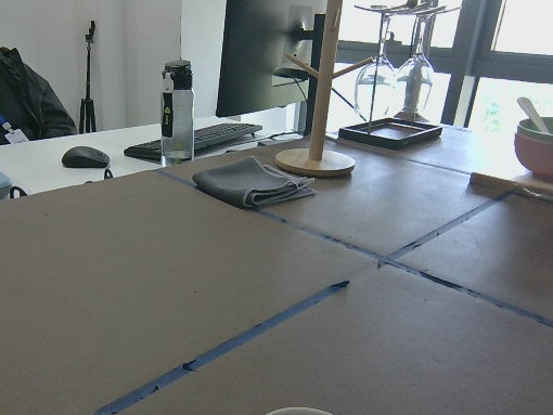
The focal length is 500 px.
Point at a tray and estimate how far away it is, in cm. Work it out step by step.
Location: (395, 133)
Endpoints: (346, 126), (431, 139)
Apparent size = sqrt((431 - 346)^2 + (139 - 126)^2) = 86 px
Physical size: about 17.4 cm
Depth = focal length * physical size / apparent size = 500 * 17.4 / 86 = 101.2 cm
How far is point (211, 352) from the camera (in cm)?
36.6
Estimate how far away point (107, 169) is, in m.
1.120
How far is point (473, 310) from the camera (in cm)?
42.8
